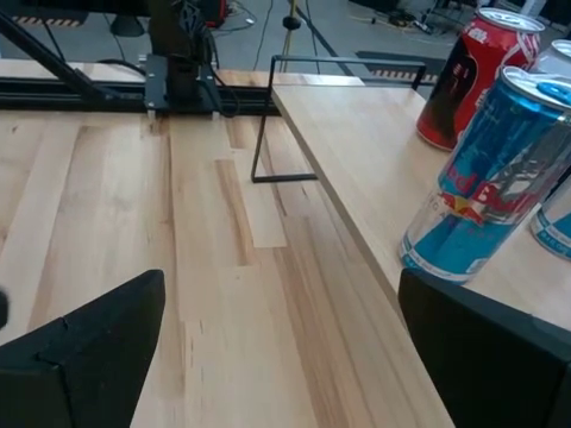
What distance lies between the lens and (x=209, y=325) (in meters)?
0.376

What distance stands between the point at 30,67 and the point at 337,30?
11.348 feet

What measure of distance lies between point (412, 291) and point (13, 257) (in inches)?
16.72

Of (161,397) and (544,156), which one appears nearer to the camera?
(544,156)

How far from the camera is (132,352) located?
82 millimetres

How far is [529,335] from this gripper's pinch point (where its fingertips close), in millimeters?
57

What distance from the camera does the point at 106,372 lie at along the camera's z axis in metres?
0.070

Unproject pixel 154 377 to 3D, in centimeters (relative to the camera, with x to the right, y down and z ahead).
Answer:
(-11.6, 14.4, 32.8)

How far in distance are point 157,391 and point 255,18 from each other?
12.165 ft

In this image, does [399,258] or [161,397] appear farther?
[161,397]

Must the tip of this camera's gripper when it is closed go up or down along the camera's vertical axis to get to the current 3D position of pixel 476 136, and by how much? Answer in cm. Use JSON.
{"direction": "up", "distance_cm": 6.1}

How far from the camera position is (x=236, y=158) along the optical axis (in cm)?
58.4

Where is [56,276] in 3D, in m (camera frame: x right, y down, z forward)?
(-0.236, 0.065, 0.377)

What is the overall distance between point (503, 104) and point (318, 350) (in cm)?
27.3

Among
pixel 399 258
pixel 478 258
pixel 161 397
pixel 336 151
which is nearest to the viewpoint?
pixel 478 258

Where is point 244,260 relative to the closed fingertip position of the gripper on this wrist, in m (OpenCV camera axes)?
(-0.049, 0.035, 0.335)

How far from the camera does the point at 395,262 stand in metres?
0.284

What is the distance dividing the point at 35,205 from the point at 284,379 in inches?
13.92

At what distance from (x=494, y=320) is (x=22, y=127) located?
0.650 meters

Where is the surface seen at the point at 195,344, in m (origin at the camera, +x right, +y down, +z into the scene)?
(-0.085, 0.123, 0.358)

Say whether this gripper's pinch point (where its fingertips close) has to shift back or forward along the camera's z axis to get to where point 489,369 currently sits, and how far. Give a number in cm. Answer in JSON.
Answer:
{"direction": "back", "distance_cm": 3.3}

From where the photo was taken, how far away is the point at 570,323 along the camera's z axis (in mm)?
276

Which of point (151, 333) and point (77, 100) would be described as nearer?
point (151, 333)

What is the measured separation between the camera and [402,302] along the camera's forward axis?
0.110 metres

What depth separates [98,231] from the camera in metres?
0.430

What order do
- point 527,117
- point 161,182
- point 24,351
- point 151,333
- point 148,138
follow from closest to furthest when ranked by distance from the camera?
point 24,351, point 151,333, point 527,117, point 161,182, point 148,138

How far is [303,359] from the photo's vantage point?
37.2 centimetres
